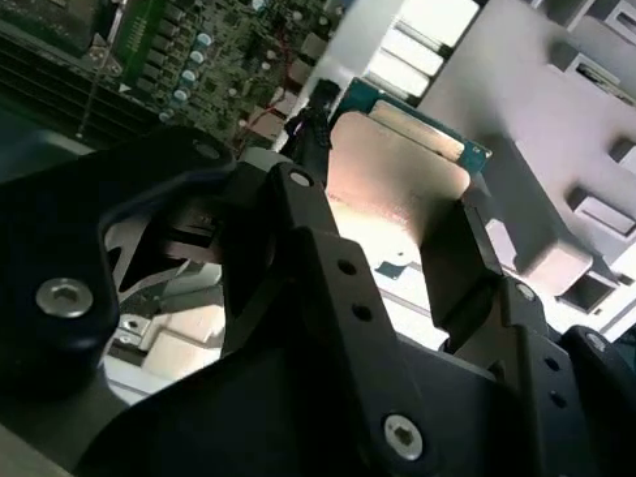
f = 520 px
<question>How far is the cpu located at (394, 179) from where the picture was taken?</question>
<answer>14.9 cm.</answer>
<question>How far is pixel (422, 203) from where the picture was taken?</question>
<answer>15.3 cm.</answer>
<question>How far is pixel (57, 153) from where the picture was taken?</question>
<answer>35.9 cm.</answer>
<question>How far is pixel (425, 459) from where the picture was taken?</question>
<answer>6.4 cm.</answer>
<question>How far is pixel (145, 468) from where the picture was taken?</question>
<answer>5.7 cm.</answer>
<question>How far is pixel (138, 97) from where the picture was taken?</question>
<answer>34.8 cm.</answer>
